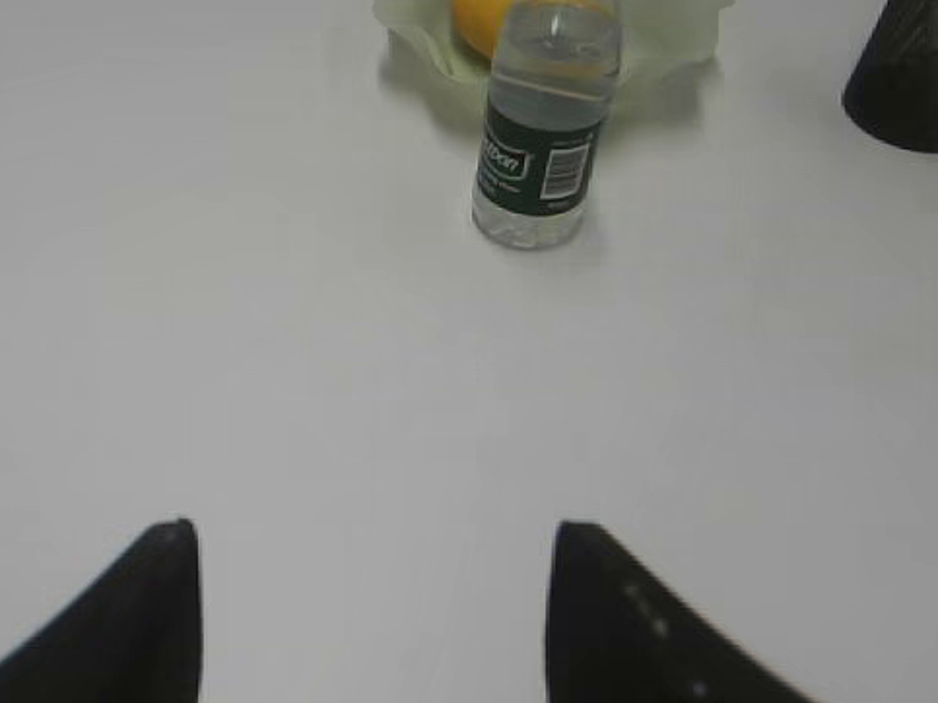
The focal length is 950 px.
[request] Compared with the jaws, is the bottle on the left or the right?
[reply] I'm going with right.
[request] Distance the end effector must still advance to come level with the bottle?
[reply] The bottle: 33.6 centimeters.
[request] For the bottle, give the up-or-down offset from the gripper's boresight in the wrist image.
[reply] Shift 4.7 centimeters up to line up.
